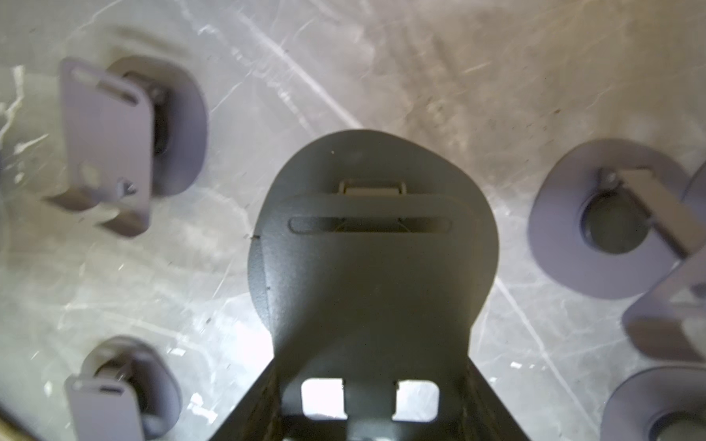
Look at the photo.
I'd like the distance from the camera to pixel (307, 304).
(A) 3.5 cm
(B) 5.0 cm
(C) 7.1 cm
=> C
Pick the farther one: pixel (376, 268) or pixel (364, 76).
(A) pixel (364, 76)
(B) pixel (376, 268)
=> A
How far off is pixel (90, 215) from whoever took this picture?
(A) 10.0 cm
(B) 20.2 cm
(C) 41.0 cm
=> B
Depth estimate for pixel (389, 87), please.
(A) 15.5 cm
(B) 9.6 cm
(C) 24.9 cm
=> A
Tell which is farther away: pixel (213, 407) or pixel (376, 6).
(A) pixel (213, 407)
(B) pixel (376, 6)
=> A
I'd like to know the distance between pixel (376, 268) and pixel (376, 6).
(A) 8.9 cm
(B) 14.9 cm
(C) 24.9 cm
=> B
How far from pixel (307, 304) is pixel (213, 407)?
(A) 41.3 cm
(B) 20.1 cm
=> B
